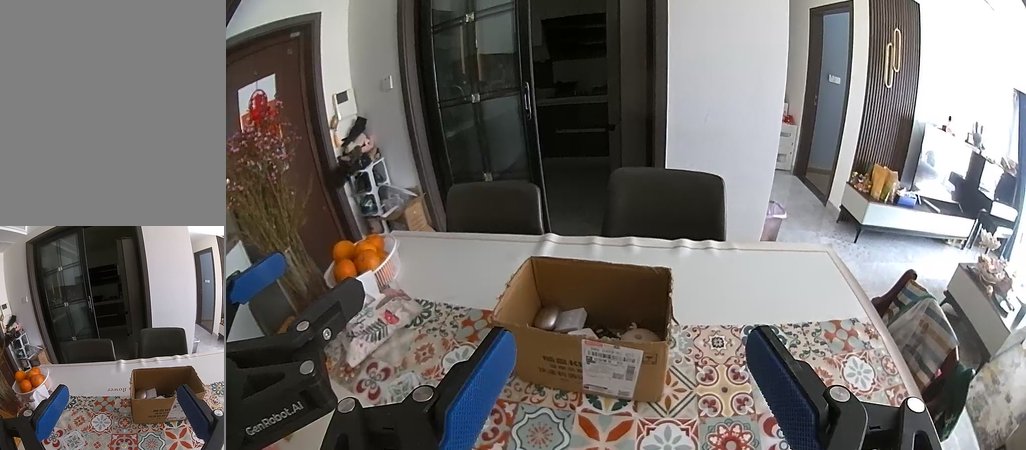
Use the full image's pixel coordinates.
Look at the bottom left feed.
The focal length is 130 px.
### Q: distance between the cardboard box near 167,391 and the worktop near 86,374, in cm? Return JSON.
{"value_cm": 46.1}

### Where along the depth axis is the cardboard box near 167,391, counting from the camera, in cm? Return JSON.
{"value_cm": 47.9}

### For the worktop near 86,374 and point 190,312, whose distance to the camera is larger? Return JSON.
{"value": "point 190,312"}

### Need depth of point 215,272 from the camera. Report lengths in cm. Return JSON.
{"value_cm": 189.2}

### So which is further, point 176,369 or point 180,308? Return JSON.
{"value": "point 180,308"}

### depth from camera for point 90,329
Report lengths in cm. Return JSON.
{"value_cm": 181.2}

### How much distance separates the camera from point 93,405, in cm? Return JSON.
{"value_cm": 51.4}

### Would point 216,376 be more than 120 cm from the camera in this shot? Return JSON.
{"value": false}

